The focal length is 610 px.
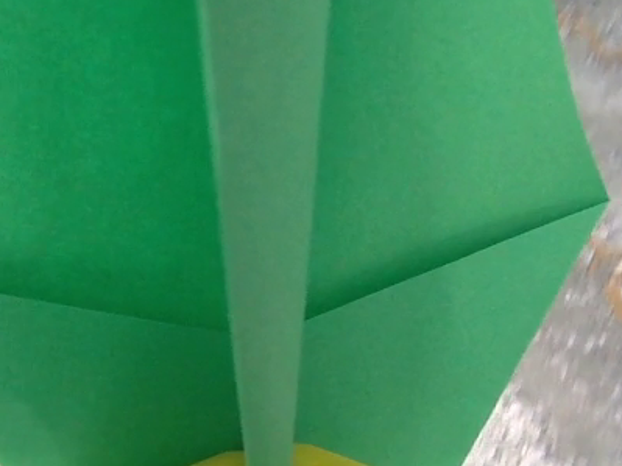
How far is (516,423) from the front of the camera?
133 mm

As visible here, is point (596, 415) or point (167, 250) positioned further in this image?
point (596, 415)

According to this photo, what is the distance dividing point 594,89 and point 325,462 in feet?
0.288

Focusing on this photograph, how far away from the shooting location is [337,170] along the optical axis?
0.290ft

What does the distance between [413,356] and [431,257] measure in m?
0.016

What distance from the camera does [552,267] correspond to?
107 millimetres

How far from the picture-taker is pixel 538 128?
0.103m

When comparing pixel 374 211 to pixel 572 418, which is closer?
pixel 374 211

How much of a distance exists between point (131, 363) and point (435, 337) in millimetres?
47

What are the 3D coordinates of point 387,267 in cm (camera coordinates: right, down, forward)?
(1.1, 0.5, 9.3)

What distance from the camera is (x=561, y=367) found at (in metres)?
0.131

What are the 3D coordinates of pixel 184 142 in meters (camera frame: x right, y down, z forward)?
(-0.017, -0.012, 0.082)

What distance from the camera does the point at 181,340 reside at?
84 millimetres

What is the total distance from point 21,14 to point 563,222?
0.294 ft

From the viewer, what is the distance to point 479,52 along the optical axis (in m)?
0.095

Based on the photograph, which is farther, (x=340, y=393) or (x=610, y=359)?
(x=610, y=359)

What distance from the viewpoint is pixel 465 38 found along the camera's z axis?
9.3 cm

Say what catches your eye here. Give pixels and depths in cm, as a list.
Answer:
- paper plane [72,183]: 7.9 cm
